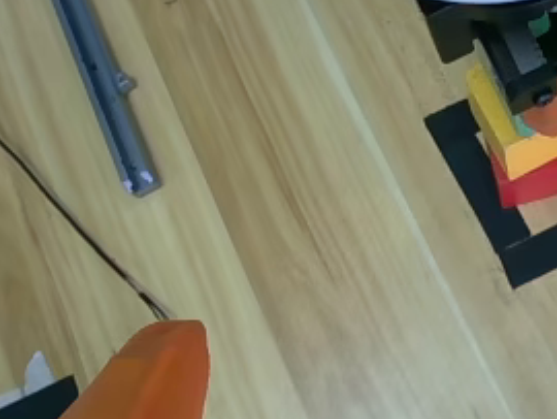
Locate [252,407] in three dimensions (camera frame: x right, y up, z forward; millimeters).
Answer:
(-13, -100, 409)

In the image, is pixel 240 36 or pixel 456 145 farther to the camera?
pixel 240 36

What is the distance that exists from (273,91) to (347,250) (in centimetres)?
10.0

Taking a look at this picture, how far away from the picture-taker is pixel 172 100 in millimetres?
474

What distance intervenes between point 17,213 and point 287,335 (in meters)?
0.177

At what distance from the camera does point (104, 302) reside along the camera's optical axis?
1.485ft

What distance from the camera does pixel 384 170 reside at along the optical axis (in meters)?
0.421

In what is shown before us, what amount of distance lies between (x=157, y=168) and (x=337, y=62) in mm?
114

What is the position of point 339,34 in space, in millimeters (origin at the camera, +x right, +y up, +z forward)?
(34, 94, 452)

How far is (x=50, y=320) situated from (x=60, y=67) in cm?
14.9

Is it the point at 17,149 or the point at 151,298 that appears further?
the point at 17,149

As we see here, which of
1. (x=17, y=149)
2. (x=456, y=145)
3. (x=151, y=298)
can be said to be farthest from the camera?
(x=17, y=149)

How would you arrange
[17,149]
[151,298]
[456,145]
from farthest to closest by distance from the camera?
[17,149]
[151,298]
[456,145]

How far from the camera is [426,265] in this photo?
1.311ft

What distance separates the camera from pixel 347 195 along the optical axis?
424 mm

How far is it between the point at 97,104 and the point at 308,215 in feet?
0.439

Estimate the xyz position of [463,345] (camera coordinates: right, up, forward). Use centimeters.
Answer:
(9.0, -6.6, 38.2)

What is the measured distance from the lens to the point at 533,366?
0.368 metres

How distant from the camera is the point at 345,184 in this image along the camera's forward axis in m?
0.426

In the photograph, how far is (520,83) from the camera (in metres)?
0.220

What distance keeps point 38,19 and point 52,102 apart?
0.181 feet

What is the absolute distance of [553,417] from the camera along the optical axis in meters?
0.358
